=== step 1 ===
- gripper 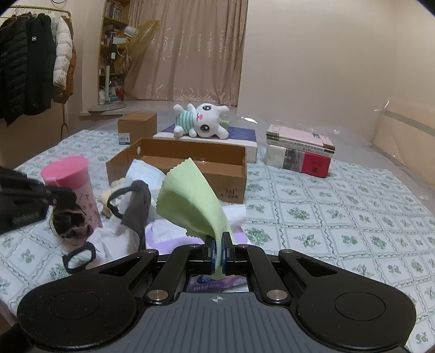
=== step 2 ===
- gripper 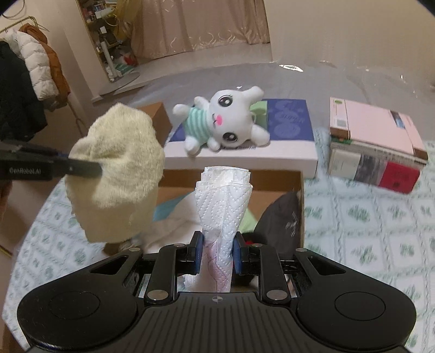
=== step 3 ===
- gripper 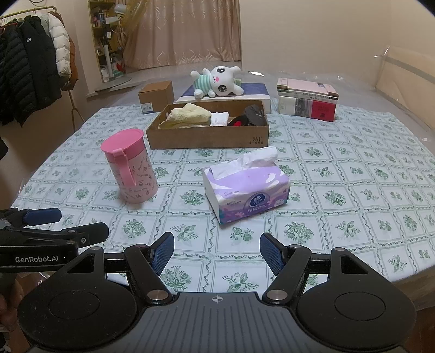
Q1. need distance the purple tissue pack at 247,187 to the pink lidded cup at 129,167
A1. 0.21 meters

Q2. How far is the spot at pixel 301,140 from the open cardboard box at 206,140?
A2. 0.27 meters

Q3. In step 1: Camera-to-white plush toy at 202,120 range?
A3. 0.63 meters

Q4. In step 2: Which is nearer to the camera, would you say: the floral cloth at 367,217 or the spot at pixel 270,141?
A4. the floral cloth at 367,217

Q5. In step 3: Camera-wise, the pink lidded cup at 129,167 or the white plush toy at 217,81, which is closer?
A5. the pink lidded cup

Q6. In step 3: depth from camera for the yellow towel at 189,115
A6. 0.54 meters

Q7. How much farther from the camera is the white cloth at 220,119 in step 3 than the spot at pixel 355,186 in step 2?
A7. 0.22 meters

